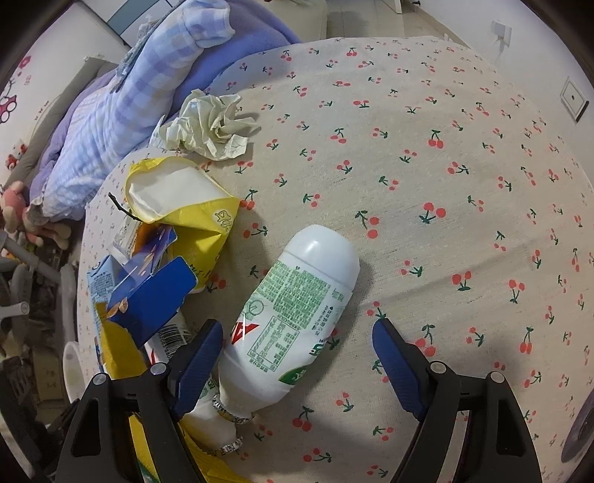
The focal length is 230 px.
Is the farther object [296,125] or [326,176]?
[296,125]

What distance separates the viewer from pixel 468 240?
11.1 cm

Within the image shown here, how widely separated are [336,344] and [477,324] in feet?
0.282

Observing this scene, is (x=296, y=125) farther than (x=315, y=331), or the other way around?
(x=296, y=125)

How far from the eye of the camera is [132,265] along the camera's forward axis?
0.139m

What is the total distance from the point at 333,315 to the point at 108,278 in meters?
0.172

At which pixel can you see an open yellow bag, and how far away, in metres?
[185, 201], 0.121 metres

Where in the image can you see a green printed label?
(293, 320)

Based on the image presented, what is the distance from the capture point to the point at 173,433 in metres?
0.043

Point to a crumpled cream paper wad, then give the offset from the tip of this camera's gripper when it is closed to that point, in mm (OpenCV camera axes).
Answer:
(211, 126), offset (-79, -156, 39)

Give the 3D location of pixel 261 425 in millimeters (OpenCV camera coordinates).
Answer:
(-24, 106, 119)

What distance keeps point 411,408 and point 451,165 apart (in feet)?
0.495

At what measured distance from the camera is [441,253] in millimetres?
116

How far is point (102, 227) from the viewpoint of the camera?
25.1cm

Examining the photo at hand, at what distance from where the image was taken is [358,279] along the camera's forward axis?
0.421 feet

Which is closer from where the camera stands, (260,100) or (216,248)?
(216,248)

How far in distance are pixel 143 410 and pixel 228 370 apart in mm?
56

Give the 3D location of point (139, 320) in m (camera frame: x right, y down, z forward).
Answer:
(-0.080, 0.030, 0.093)

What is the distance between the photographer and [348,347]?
12.1 centimetres

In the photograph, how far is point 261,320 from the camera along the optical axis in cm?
10.5
